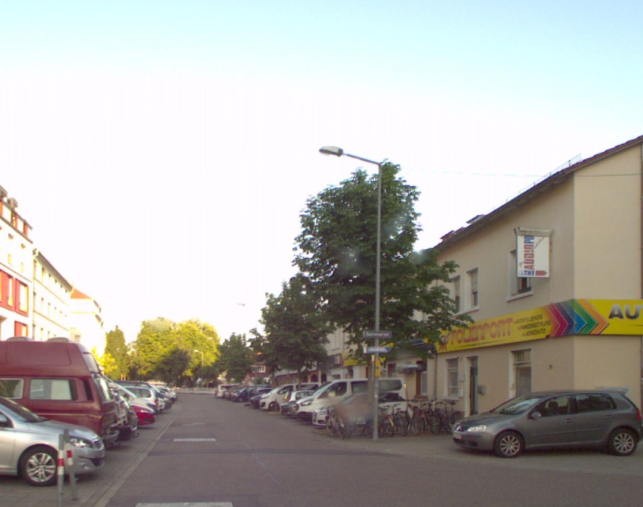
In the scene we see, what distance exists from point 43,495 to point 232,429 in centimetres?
1471

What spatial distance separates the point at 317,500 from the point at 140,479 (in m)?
3.33

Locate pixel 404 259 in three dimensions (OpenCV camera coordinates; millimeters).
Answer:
(2446, 312, 19538)

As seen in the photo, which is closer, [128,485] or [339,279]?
[128,485]

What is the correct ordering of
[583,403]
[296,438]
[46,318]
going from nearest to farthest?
1. [583,403]
2. [296,438]
3. [46,318]

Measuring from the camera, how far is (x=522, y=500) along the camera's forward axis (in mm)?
8348

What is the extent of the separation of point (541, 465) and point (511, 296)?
1000cm

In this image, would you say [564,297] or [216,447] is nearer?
[216,447]

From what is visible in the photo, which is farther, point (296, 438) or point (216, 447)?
point (296, 438)

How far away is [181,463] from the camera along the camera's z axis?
11181 mm

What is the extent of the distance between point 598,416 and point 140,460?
10.4 m

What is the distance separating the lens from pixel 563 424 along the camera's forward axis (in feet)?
45.6

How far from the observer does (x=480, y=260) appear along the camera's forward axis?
24.8 metres

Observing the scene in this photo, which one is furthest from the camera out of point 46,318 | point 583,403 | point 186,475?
point 46,318

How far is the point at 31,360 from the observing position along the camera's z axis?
10681 mm

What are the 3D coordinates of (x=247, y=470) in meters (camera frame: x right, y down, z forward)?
(-1.40, 3.99, 10.30)

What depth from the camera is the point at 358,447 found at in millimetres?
15820

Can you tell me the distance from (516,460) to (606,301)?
23.4 feet

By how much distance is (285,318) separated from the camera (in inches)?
1367

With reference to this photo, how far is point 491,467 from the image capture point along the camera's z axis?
12.3 meters

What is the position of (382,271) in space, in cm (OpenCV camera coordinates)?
(188, 70, 2047)

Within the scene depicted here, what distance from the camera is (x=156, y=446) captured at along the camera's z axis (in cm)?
1471

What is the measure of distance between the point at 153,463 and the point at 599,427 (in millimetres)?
10077
